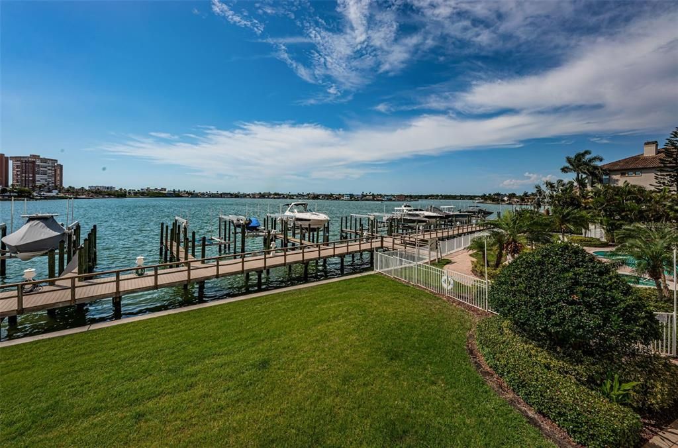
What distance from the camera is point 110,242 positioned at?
32.4 metres

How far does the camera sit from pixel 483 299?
36.8 feet

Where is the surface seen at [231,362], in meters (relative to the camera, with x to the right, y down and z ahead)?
(-2.69, 3.45, 7.26)

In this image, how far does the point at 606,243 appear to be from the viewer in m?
26.0

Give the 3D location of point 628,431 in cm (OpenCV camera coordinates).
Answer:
(478, 342, 480)

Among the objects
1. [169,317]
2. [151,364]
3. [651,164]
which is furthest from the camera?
[651,164]

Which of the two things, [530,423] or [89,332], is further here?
[89,332]

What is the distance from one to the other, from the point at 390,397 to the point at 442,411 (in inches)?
40.1

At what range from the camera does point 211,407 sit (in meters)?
5.69

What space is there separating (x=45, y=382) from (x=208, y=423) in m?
4.40

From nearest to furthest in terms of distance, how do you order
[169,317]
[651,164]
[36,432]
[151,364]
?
[36,432] < [151,364] < [169,317] < [651,164]

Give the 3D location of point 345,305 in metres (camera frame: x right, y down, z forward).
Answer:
(0.24, 3.11, 11.05)

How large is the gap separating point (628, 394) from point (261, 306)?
1055cm

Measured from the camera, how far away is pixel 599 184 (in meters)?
41.7

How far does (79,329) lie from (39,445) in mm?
6074

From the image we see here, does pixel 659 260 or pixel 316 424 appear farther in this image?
pixel 659 260

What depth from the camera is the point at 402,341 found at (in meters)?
8.22

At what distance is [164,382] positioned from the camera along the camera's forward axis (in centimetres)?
647

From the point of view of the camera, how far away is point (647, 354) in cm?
631

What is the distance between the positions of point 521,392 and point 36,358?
11.9 metres

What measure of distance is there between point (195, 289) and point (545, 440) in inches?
705

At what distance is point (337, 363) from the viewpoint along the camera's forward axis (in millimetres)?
7172

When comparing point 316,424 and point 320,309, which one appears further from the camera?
point 320,309
